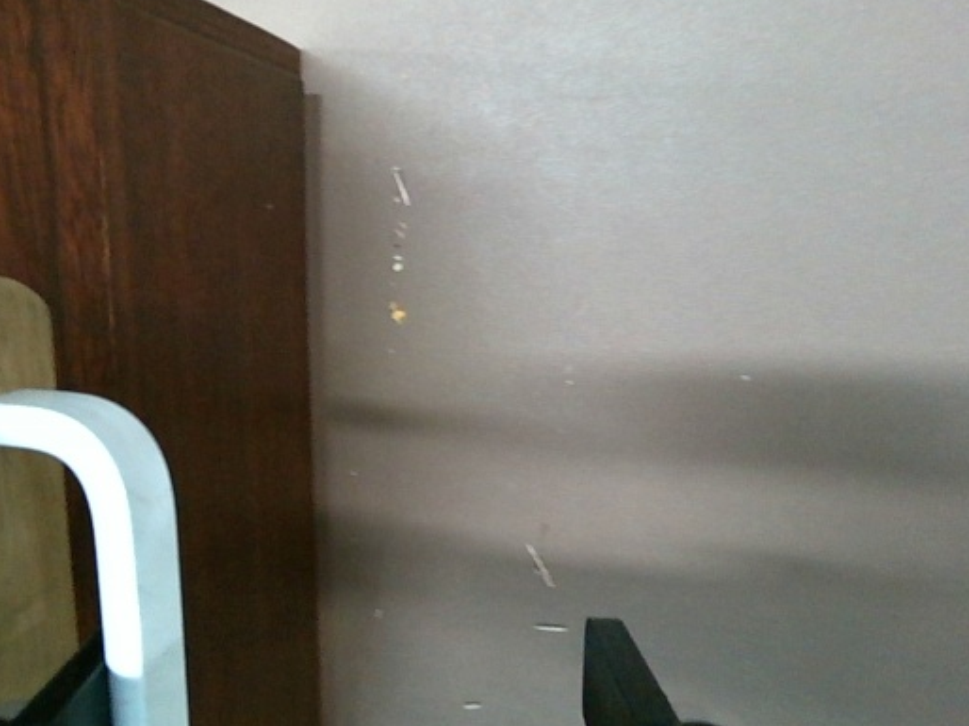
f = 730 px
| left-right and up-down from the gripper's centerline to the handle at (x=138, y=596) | 36 mm left, 25 mm up. |
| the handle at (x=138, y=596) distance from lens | 123 mm. |
